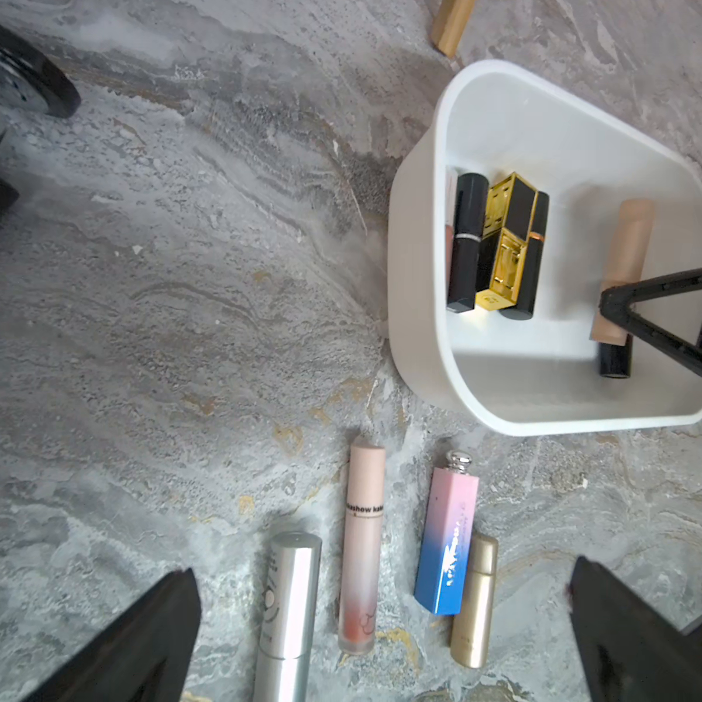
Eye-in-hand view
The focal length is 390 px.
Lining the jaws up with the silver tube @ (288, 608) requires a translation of 1.6in to the left and 3.0in down.
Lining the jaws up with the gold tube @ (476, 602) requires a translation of 2.1in to the right and 5.0in down.
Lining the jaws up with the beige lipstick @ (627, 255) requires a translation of 6.2in to the right and 1.2in up.
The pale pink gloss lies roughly 4.0in from the fingertips.
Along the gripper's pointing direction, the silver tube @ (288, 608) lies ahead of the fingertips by 1.7in.
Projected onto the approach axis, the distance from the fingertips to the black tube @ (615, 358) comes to 7.7in.
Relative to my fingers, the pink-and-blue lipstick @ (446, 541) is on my right.
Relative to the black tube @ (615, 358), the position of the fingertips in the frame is lower.
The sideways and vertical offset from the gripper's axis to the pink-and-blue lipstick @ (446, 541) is 1.3in to the right and 3.5in down.
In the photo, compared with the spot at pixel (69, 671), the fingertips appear higher.
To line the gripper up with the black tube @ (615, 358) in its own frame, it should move 6.8in to the right and 1.7in down.
